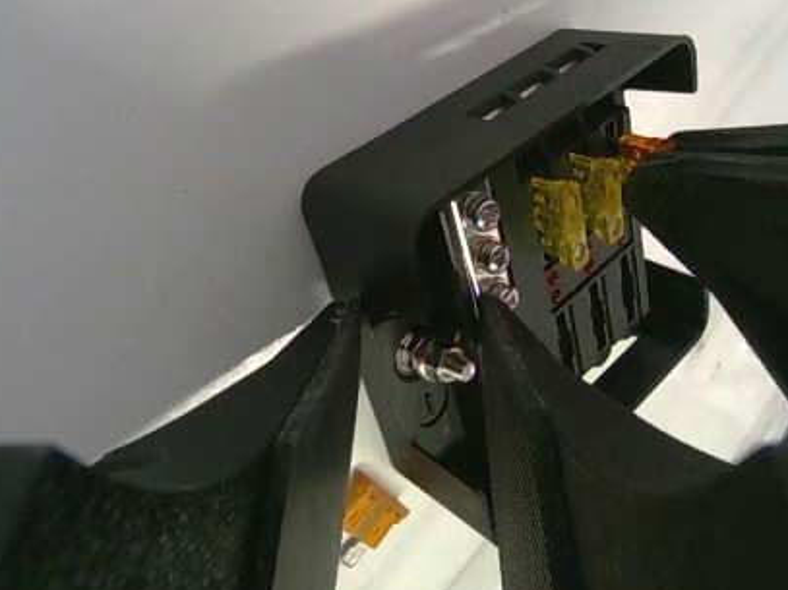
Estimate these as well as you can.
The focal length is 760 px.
What is the distance between the camera and the yellow fuse at pixel (556, 196)?
a: 29.5 cm
b: 15.0 cm
c: 114.3 cm
d: 58.1 cm
b: 15.0 cm
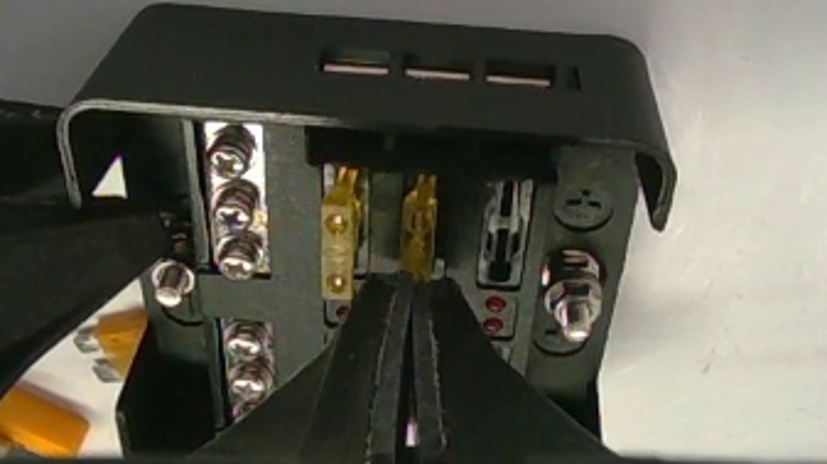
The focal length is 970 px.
What is the distance between the camera and the yellow fuse at pixel (342, 207)?
a: 14.5 cm
b: 8.1 cm
a: 14.5 cm
